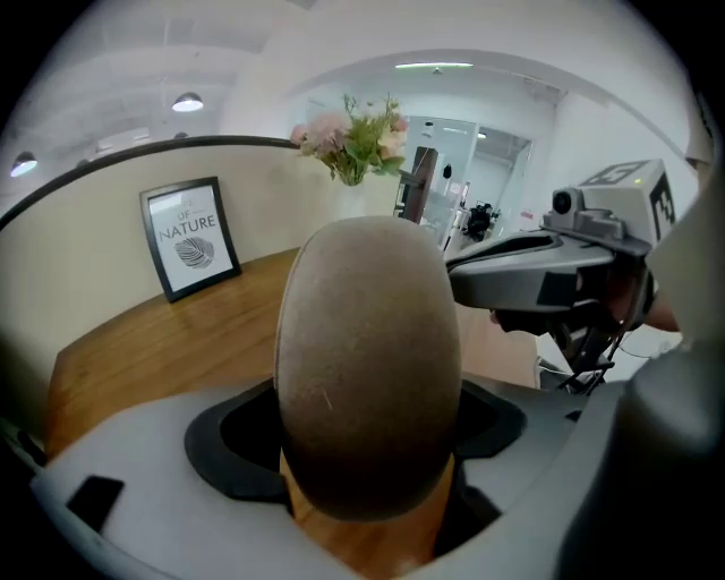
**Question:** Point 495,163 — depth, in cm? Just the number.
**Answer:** 305.3

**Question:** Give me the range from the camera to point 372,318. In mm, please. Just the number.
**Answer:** 66

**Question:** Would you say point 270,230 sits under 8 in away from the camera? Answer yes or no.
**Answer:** no

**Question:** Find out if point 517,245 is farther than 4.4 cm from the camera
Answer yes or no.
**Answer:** yes

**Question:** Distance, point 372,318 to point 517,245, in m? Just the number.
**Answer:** 0.124

